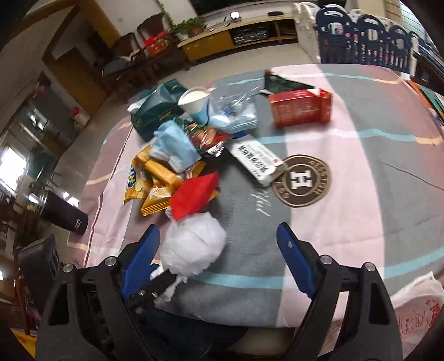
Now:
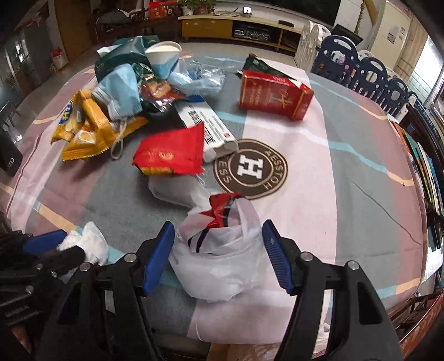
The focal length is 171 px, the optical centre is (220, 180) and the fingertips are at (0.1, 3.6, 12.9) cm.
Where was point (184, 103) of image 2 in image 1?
[232, 141]
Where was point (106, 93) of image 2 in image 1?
[163, 152]
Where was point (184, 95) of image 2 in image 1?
[229, 135]
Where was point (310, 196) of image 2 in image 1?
[353, 189]
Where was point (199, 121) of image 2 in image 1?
[250, 154]
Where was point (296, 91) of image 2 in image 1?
[317, 99]
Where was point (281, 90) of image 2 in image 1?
[305, 102]
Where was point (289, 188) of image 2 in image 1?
[334, 188]
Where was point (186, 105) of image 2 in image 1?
[233, 142]
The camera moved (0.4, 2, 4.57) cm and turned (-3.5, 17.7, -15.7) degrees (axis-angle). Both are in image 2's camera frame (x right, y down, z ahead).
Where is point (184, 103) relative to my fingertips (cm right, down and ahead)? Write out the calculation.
Match in image 1: (232, 141)
Lens distortion: too large to triangulate
Estimated depth: about 20.1 cm
Right of the camera: about -4.5 cm
Down from the camera: about -9.8 cm
From the fingertips = (right, down, depth) - fingertips = (-4.5, -9.8, 20.1) - (0.1, 3.6, 12.9) = (-4.6, -13.4, 7.2) cm
Would closing now pinch that exact spot? no
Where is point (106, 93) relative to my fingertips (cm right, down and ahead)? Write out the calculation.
Match in image 1: (163, 152)
Lens distortion: too large to triangulate
Estimated depth: about 14.9 cm
Right of the camera: about -13.4 cm
Down from the camera: about -10.1 cm
From the fingertips = (right, down, depth) - fingertips = (-13.4, -10.1, 14.9) - (0.1, 3.6, 12.9) = (-13.5, -13.7, 2.0) cm
Would closing now pinch that exact spot? no
